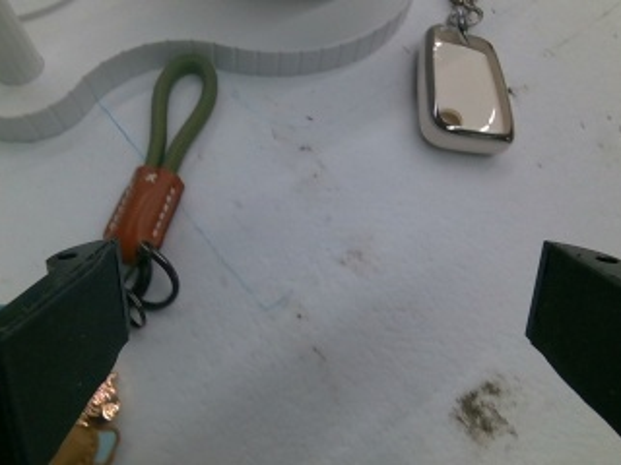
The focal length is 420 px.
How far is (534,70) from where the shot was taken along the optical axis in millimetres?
229

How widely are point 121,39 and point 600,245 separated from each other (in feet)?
0.759

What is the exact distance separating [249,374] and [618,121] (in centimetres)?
22.1

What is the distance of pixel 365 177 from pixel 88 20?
0.146 m

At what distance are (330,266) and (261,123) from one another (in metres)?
0.074

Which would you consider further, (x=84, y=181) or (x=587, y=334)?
(x=84, y=181)

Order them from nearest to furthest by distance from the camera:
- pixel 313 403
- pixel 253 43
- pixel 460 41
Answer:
pixel 313 403, pixel 253 43, pixel 460 41

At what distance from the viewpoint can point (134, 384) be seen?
14.1 centimetres

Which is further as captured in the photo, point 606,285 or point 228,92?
point 228,92

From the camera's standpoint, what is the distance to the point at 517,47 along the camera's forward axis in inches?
9.23

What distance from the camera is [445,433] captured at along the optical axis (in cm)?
15.1

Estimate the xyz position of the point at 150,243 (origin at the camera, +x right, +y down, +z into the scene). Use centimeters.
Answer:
(-5.8, 0.4, 14.9)

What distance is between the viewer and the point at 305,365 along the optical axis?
153 millimetres

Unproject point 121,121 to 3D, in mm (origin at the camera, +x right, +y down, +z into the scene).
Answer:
(-85, -50, 182)

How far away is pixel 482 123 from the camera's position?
19.1 cm

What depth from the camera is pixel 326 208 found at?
179 mm

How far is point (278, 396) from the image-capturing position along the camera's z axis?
147 millimetres

